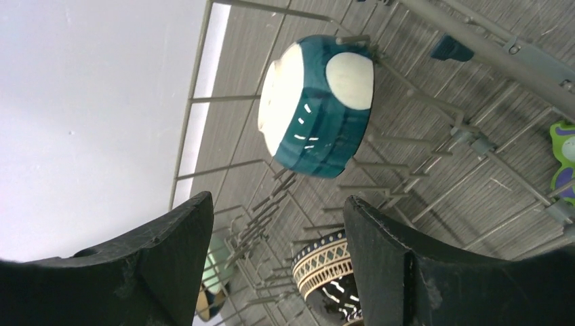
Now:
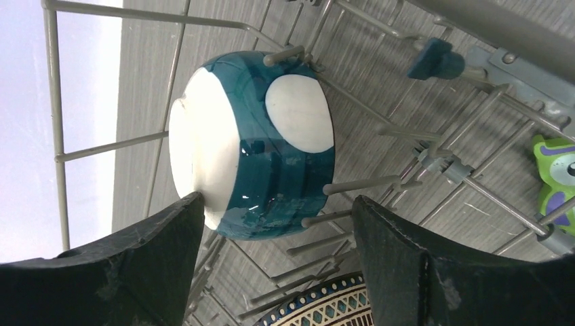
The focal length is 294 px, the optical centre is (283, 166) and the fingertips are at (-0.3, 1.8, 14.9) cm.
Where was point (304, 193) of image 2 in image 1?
[338, 137]
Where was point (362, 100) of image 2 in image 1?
[414, 84]
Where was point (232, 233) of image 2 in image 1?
[284, 158]
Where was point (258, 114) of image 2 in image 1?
[319, 73]
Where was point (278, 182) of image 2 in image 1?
[321, 122]
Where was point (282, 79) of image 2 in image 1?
[343, 54]
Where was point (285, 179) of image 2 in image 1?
[326, 122]
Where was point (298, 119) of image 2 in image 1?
[346, 82]
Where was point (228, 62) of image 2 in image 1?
[310, 42]
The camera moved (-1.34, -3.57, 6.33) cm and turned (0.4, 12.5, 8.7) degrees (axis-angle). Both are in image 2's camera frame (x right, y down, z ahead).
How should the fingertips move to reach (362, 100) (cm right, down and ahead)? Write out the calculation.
Same point in image 1: (414, 84)
Lens distortion: small
With the camera's turn undone = (414, 84) rotated by (-0.4, -12.5, -8.7) degrees = (330, 78)
Shift in x = 330 − 362 = -32 px
Pixels from centre = 330 − 283 = 47 px
Depth = (focal length × move right − pixels from centre × move ahead) ÷ shift = (294 × (-1.34) − 47 × 6.33) ÷ (-32) = (-393.96 − 297.51) ÷ (-32) = -691.47 ÷ (-32) = 21.6 cm
Right of the camera = (x − centre x) × depth ÷ focal length = (362 − 283) × 21.6 ÷ 294 = 5.8 cm
Down from the camera = (y − centre y) × depth ÷ focal length = (100 − 166) × 21.6 ÷ 294 = -4.8 cm
Offset = (right, down, depth) − fingertips = (5.8, -4.8, 21.6) − (-0.3, 1.8, 14.9) = (6.1, -6.6, 6.7) cm
Would closing now pinch that exact spot? no
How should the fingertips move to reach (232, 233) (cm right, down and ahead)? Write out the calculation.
Same point in image 1: (284, 158)
Lens distortion: small
With the camera's turn undone = (284, 158) rotated by (-0.4, -12.5, -8.7) degrees = (218, 165)
Shift in y = 165 − 233 = -68 px
Pixels from centre = 165 − 166 = -1 px
Depth = (focal length × move down − pixels from centre × move ahead) ÷ shift = (294 × (-3.57) − (-1) × 6.33) ÷ (-68) = (-1049.58 − (-6.33)) ÷ (-68) = -1043.25 ÷ (-68) = 15.3 cm
Right of the camera = (x − centre x) × depth ÷ focal length = (232 − 283) × 15.3 ÷ 294 = -2.7 cm
Down from the camera = (y − centre y) × depth ÷ focal length = (233 − 166) × 15.3 ÷ 294 = 3.5 cm
Offset = (right, down, depth) − fingertips = (-2.7, 3.5, 15.3) − (-0.3, 1.8, 14.9) = (-2.4, 1.7, 0.4) cm
Would closing now pinch that exact spot? maybe
